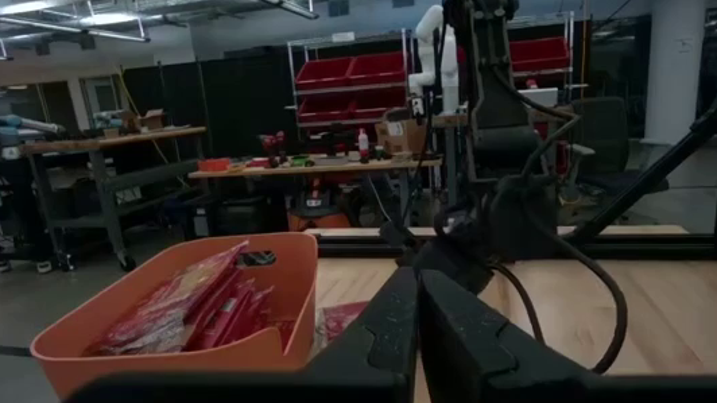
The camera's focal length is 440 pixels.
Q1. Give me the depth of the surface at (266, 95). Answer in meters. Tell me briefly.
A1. 3.82 metres or so.

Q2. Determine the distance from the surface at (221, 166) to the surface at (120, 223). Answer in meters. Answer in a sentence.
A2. They're about 1.10 metres apart.

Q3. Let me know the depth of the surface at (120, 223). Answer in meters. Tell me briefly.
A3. About 3.52 metres.

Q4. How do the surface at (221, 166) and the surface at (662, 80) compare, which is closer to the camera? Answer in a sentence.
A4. It looks like the surface at (221, 166) is nearer.

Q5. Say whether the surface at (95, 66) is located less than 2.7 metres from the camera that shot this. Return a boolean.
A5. False

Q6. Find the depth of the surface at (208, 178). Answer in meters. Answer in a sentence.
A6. It's about 3.19 metres away.

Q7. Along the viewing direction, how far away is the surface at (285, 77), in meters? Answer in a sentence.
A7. It's roughly 3.81 metres from the lens.

